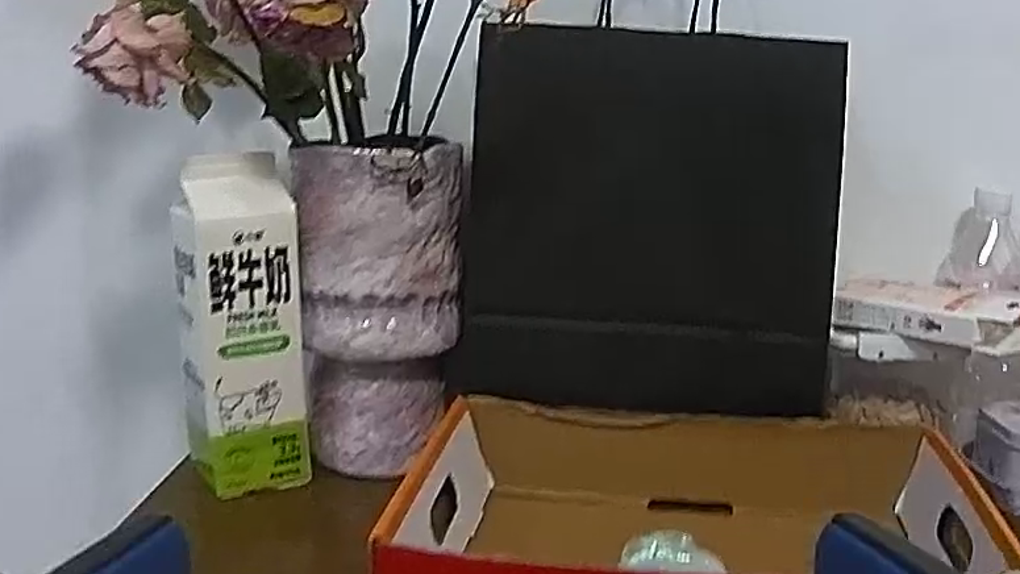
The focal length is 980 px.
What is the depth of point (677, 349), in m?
0.663
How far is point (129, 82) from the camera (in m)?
0.542
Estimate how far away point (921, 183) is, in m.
0.737
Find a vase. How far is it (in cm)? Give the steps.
Position in the image: (379, 213)
Endpoints: (376, 145), (384, 476)
Apparent size = sqrt((384 - 376)^2 + (476 - 145)^2) = 331 px
True size ≈ 23.9 cm
Depth = focal length * true size / apparent size = 980 * 23.9 / 331 = 70.8 cm
